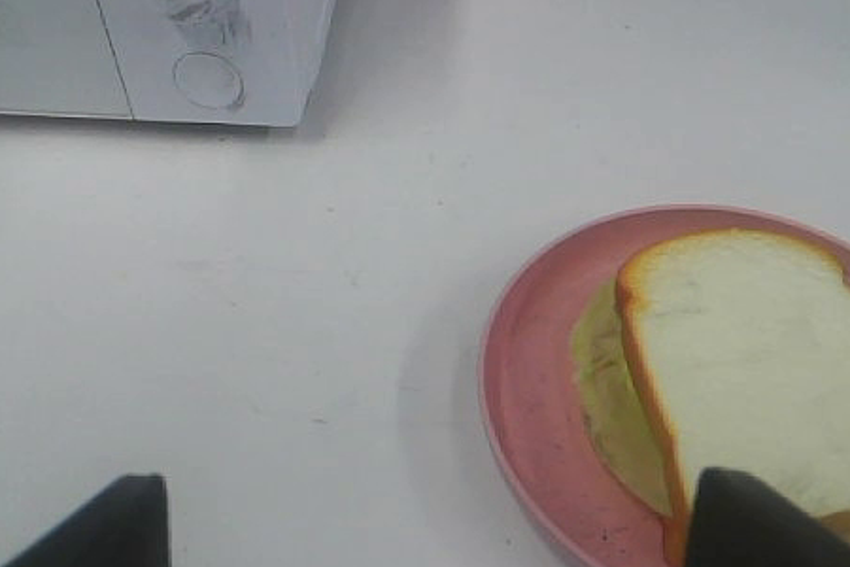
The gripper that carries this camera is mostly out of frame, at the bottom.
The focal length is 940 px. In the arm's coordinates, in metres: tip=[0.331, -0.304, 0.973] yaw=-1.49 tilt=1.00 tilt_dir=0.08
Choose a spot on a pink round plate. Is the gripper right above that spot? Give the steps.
Pink round plate: at (531, 390)
Where the gripper would land: below the image
Offset right in the image ≈ 0.053 m
Offset up in the image ≈ 0.167 m
Image right, in the arm's axes = (cos(yaw), sin(yaw)) = (cos(-1.49), sin(-1.49)) = (0.081, -0.997)
Image up, in the arm's axes = (-sin(yaw), cos(yaw)) = (0.997, 0.081)
Move = offset right · image right + offset up · image up = 0.053 · (0.081, -0.997) + 0.167 · (0.997, 0.081) = (0.171, -0.039) m
Target = tip + move = (0.331, -0.304) + (0.171, -0.039) = (0.502, -0.343) m
Distance to move = √(0.171² + (-0.039)²) = 0.175 m
Lined up (within 0.02 m)? 0.175 ≥ 0.02, so no
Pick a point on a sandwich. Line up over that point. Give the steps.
Sandwich: at (779, 390)
Where the gripper would land: below the image
Offset right in the image ≈ 0.140 m
Offset up in the image ≈ 0.139 m
Image right, in the arm's axes = (cos(yaw), sin(yaw)) = (cos(-1.49), sin(-1.49)) = (0.081, -0.997)
Image up, in the arm's axes = (-sin(yaw), cos(yaw)) = (0.997, 0.081)
Move = offset right · image right + offset up · image up = 0.140 · (0.081, -0.997) + 0.139 · (0.997, 0.081) = (0.150, -0.128) m
Target = tip + move = (0.331, -0.304) + (0.150, -0.128) = (0.481, -0.432) m
Distance to move = √(0.150² + (-0.128)²) = 0.197 m
Lined up to begin with (within 0.02 m)? 0.197 ≥ 0.02, so no
